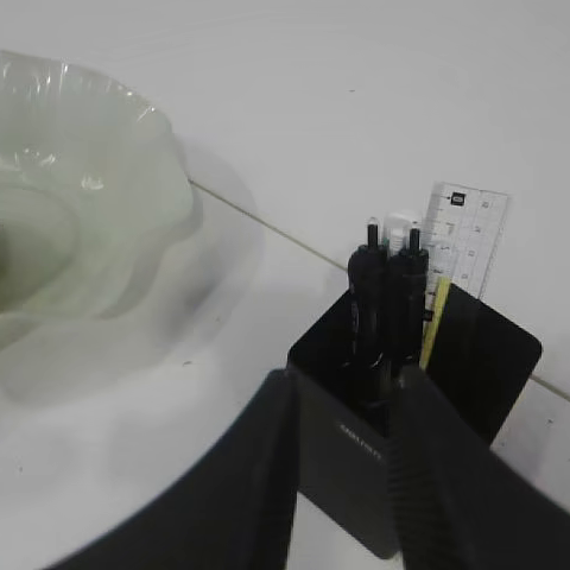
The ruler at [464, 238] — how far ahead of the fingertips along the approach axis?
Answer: Roughly 11.0 centimeters ahead of the tips.
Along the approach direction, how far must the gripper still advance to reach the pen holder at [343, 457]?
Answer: 7.4 centimeters or so.
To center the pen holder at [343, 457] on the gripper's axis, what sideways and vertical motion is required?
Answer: Shift 0.2 centimeters right and 8.8 centimeters down.
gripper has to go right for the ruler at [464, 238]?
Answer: Yes
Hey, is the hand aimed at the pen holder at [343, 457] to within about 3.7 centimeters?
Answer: No
